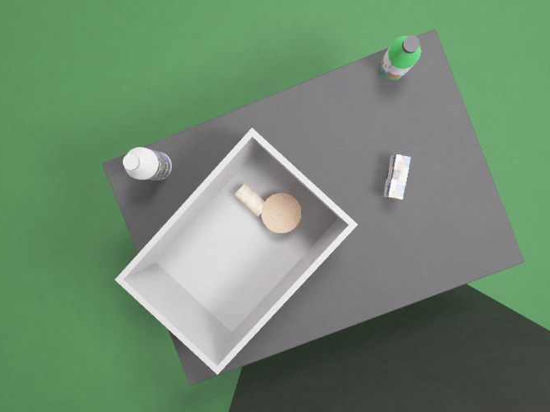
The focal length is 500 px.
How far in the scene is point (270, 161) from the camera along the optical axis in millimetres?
1120

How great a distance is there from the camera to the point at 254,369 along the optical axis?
65.96 inches

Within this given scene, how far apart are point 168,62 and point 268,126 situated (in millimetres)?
861

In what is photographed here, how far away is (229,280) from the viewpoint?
1134 mm

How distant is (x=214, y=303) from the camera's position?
1.137m

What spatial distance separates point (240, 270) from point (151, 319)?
0.859m

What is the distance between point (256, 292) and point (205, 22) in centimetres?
111.3

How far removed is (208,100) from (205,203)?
2.746 ft

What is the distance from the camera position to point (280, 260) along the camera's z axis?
112.7cm

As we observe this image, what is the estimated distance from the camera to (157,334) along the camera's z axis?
6.078 ft

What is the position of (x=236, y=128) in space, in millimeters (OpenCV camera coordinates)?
(-86, -175, 1124)

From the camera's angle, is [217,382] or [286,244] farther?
[217,382]

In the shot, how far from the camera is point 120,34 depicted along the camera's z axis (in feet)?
5.965

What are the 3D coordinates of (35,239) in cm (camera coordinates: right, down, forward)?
(-89.9, 12.5, 185.9)

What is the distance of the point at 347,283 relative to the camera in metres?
1.126

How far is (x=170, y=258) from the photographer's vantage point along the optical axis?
1138 millimetres

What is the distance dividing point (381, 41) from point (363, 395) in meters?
1.209

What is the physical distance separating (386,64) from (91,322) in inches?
56.59

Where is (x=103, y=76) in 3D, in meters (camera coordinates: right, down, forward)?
(-0.632, -0.477, 1.826)
